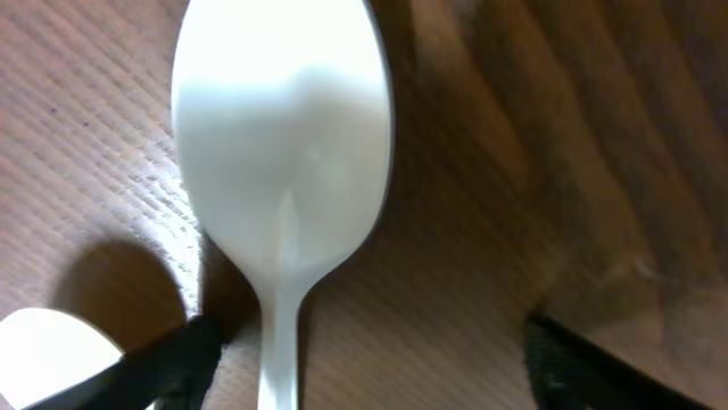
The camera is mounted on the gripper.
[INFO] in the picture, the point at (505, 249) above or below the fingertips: above
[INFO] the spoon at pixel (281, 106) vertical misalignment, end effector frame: up: 5.8 cm
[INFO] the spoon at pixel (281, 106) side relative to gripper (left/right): left
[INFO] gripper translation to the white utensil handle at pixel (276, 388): left: 2.4 cm; down: 2.0 cm; back: 0.0 cm
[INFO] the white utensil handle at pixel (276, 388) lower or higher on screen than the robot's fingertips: lower
